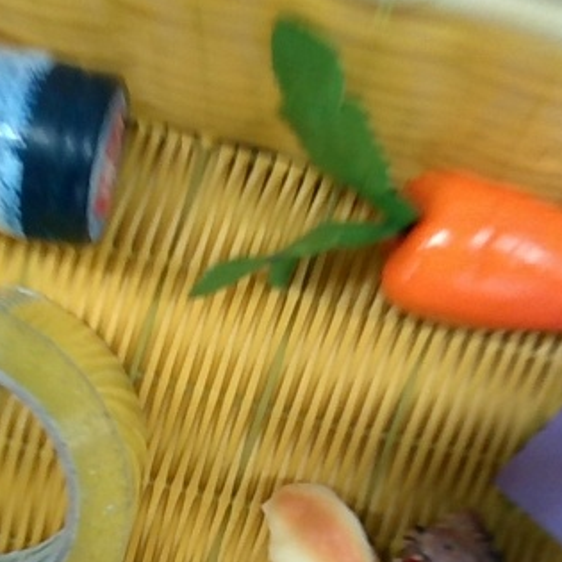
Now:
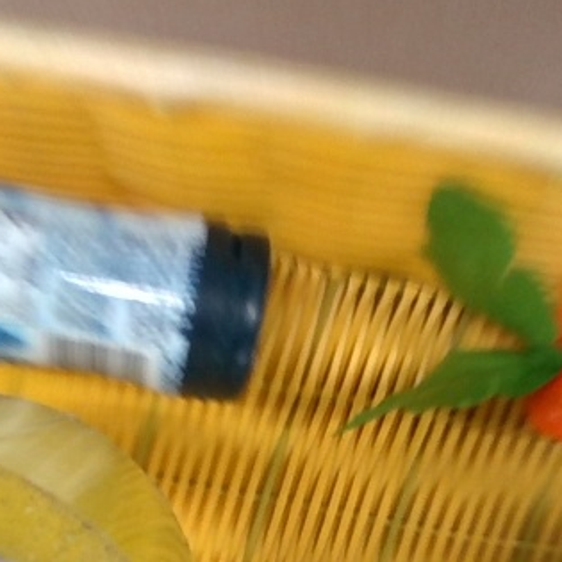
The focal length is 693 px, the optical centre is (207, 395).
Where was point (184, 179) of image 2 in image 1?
[36, 10]
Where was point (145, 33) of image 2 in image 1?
out of view
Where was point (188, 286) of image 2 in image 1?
[23, 106]
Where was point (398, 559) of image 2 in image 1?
[264, 444]
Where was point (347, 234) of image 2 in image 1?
[204, 87]
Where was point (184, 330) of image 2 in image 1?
[17, 150]
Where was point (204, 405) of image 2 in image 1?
[72, 269]
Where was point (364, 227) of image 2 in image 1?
[218, 76]
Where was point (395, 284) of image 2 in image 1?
[265, 158]
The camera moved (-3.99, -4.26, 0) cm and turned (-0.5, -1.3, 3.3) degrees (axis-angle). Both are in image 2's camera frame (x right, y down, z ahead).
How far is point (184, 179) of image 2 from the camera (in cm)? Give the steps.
Match in image 1: (36, 10)
Lens distortion: small
With the camera's turn undone = (36, 10) rotated by (0.5, 1.3, -3.3) degrees = (30, 14)
Disparity in y = 14 - 179 = -165 px
Pixels from centre = 14 - 395 = -381 px
Depth = (focal length * move down - pixels from centre * move ahead) / disparity = (693 * (-4.26) - (-381) * 0) / (-165) = (-2952.18 - 0) / (-165) = -2952.18 / (-165) = 17.9 cm
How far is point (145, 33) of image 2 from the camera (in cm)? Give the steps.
Match in image 1: out of view, so can't triangulate
Estimated depth ≈ 20.4 cm
